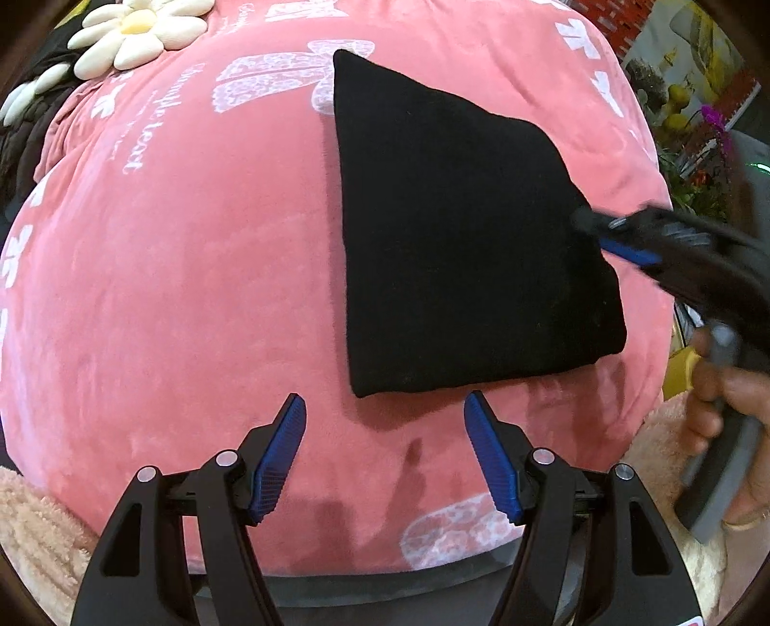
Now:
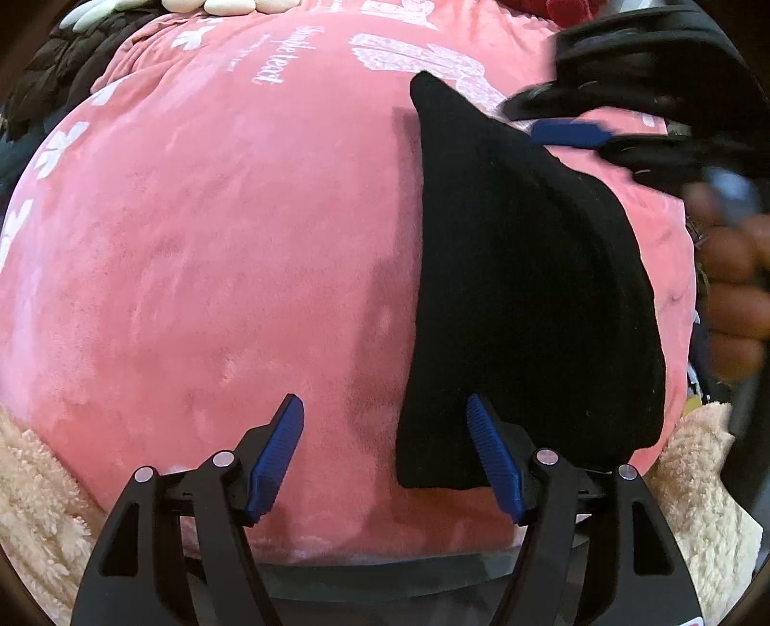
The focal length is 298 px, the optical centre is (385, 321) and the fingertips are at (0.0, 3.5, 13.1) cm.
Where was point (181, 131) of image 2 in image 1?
[78, 248]
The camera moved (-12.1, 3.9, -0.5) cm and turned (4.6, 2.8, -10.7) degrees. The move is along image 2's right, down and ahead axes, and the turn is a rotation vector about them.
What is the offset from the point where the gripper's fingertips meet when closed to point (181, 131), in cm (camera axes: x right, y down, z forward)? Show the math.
Match in image 1: (78, 248)
Lens distortion: too large to triangulate
Estimated depth ≈ 15.8 cm
Right of the camera ≈ -16.3 cm
Down from the camera ≈ -15.2 cm
Offset = (right, down, depth) − fingertips = (-16.3, -15.2, 15.8) − (0.0, 3.5, 13.1) = (-16.3, -18.7, 2.7) cm
Would closing now pinch that exact spot? no
